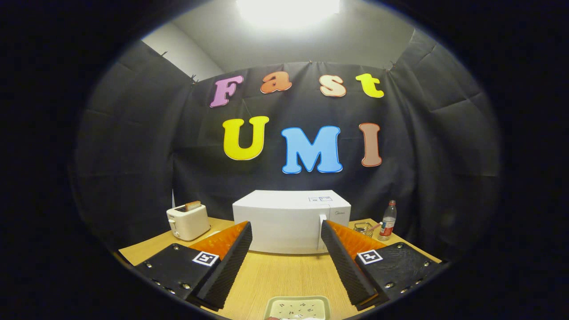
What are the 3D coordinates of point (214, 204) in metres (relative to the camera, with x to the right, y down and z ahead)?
(-0.489, 0.293, 0.841)

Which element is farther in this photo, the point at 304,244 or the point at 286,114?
the point at 286,114

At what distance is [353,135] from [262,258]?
85.3 cm

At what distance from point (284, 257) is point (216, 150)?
80.4 cm

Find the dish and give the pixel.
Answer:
[298, 307]

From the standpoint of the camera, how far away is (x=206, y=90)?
3.061 feet

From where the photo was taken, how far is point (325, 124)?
2.686ft

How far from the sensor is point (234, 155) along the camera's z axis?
865 mm

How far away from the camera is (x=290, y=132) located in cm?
84.1

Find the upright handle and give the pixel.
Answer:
(322, 218)

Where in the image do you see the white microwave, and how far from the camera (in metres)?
(291, 220), 0.438 metres

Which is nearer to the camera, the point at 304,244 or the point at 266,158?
the point at 304,244

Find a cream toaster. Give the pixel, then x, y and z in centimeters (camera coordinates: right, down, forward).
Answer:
(188,221), at (-43.0, 27.3, 47.6)

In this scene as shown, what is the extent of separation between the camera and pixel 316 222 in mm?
433

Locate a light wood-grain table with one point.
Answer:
(284,275)

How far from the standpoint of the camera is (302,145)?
82.7 centimetres

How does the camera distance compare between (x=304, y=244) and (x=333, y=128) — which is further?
(x=333, y=128)

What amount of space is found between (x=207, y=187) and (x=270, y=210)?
0.628 m

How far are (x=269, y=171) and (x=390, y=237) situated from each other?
0.777 metres

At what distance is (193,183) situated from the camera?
0.848 metres

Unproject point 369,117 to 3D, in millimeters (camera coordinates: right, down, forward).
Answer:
(519, -359, 781)

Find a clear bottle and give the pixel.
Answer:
(388, 221)

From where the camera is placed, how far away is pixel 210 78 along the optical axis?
958 millimetres
